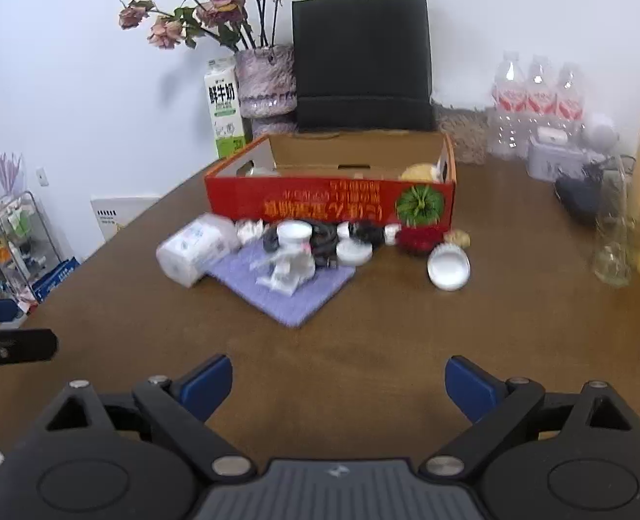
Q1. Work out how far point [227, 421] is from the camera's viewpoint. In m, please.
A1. Approximately 0.246 m.

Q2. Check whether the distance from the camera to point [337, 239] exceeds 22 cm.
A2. Yes.

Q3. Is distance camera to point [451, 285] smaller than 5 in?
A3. No.

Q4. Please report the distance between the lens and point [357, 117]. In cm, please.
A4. Approximately 63.2 cm.

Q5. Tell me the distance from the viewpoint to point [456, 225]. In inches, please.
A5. Approximately 17.2 in.

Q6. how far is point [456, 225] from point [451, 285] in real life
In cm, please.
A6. Approximately 13.0 cm.

